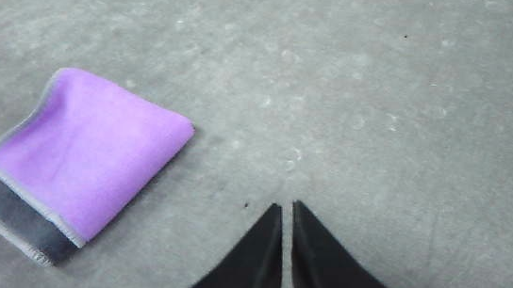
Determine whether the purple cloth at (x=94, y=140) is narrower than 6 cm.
No.
